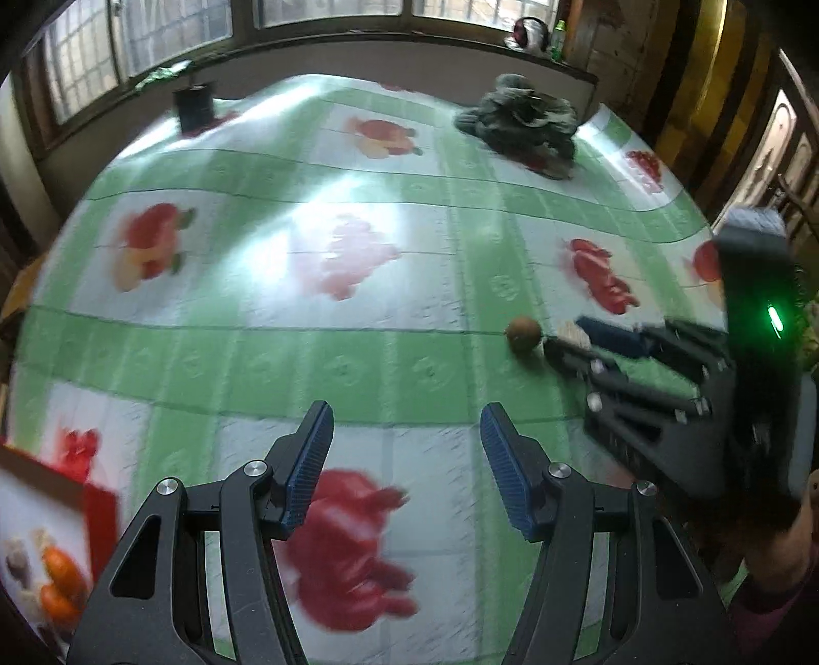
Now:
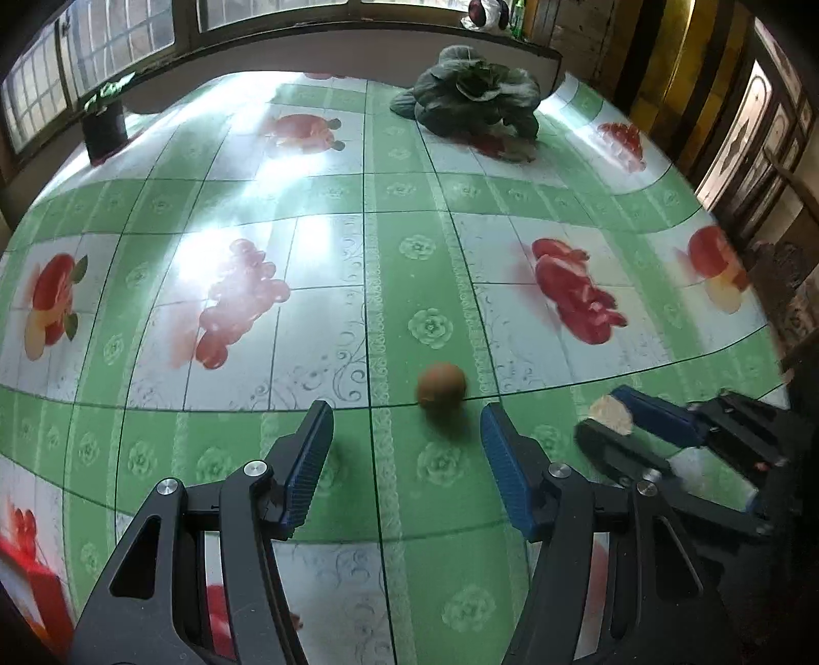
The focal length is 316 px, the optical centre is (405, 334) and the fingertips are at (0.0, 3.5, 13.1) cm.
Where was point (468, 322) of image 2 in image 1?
[528, 287]
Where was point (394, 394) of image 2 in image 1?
[483, 325]
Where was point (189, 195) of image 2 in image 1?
[294, 173]
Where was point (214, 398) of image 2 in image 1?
[343, 320]
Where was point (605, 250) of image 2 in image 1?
[625, 252]
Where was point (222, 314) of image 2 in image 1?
[343, 263]
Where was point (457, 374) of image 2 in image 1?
[534, 323]
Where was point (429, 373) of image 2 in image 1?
[517, 319]
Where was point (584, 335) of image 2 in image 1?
[607, 307]
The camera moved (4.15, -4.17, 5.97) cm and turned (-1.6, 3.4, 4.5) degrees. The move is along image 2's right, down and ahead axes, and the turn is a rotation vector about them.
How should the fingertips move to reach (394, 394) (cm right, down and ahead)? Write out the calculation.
In image 1: (483, 325)
Lens distortion: small
With the camera's turn undone = (483, 325) rotated by (1.6, -3.4, -4.5) degrees = (462, 311)
Shift in y = 311 - 394 = -83 px
Pixels from centre = 311 - 334 = -23 px
Depth = (focal length · move down - pixels from centre · move ahead) / shift = (316 · (-4.17) - (-23) · 5.97) / (-83) = (-1317.72 - (-137.31)) / (-83) = -1180.41 / (-83) = 14.2 cm
Right of the camera = (x - centre x) · depth / focal length = (394 - 405) · 14.2 / 316 = -0.5 cm
Down from the camera = (y - centre y) · depth / focal length = (394 - 334) · 14.2 / 316 = 2.7 cm
Offset = (right, down, depth) - fingertips = (-0.5, 2.7, 14.2) - (0.0, 3.5, 13.1) = (-0.5, -0.8, 1.1) cm
Is that point where the fingertips would close? maybe
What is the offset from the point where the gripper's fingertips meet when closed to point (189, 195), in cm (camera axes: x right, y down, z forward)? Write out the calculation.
In image 1: (294, 173)
Lens distortion: too large to triangulate
Estimated depth ≈ 19.9 cm
Right of the camera ≈ -18.1 cm
Down from the camera ≈ -11.6 cm
Offset = (right, down, depth) - fingertips = (-18.1, -11.6, 19.9) - (0.0, 3.5, 13.1) = (-18.1, -15.1, 6.8) cm
Is that point where the fingertips would close? no
